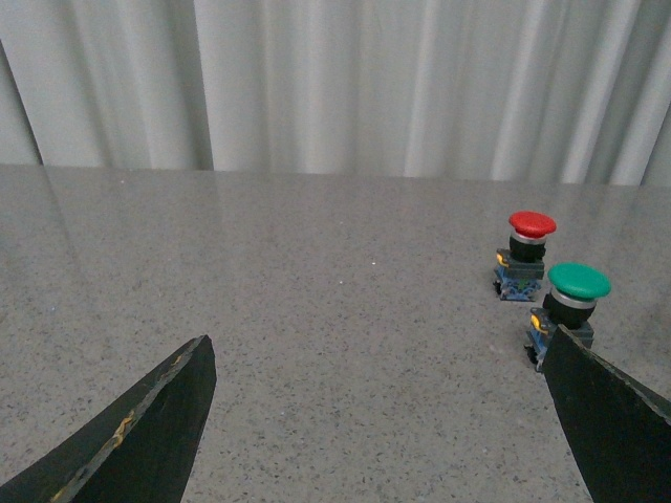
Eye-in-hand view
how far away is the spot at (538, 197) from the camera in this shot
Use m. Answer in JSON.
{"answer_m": 0.62}
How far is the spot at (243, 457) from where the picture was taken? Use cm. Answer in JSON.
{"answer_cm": 24}
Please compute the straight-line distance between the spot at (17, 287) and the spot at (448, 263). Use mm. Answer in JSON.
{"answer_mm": 427}
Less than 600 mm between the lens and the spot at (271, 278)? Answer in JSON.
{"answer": true}
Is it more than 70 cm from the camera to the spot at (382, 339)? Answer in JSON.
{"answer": false}
